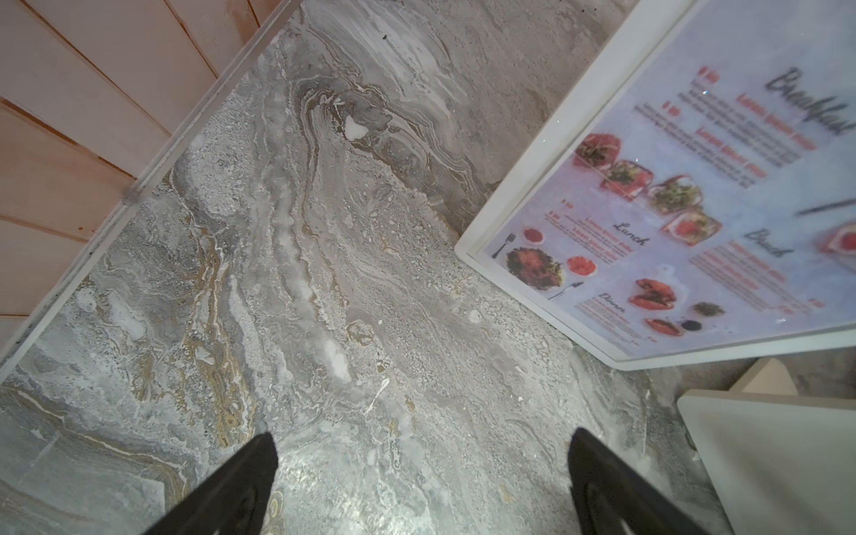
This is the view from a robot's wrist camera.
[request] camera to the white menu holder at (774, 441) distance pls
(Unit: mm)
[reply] 202
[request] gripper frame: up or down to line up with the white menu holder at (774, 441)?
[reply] down
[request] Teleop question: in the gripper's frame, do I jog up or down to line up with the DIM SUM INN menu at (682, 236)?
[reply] up
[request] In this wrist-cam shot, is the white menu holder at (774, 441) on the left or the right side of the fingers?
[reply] right
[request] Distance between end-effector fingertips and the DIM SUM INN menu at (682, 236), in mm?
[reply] 145
